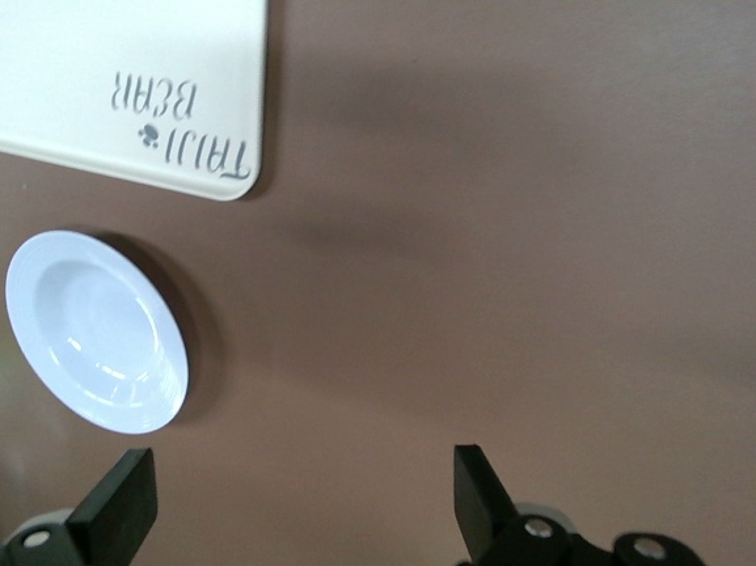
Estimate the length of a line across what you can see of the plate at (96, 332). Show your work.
True size ≈ 21.8 cm
Edges: (25, 242), (168, 421)
Apparent size = √((168 − 25)² + (421 − 242)²) = 229 px
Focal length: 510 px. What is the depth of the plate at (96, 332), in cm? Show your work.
Distance = focal length × true size / apparent size = 510 × 21.8 / 229 = 48.6 cm
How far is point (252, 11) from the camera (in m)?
0.350
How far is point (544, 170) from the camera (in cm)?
32.3
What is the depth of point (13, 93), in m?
0.455
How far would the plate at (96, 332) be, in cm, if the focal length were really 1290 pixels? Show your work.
Distance = focal length × true size / apparent size = 1290 × 21.8 / 229 = 122.8 cm
